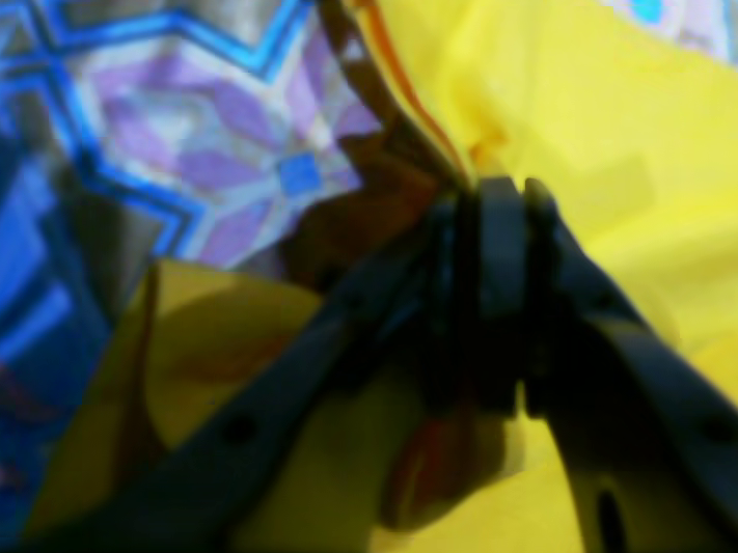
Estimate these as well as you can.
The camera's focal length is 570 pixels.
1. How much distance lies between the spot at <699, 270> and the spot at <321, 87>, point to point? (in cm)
11.0
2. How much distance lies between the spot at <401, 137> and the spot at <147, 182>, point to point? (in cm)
4.8
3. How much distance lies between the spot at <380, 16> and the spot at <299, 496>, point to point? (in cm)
9.1
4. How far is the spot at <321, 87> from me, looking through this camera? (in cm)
11.9
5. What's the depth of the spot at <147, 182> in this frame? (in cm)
11.3
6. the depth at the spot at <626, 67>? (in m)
0.132
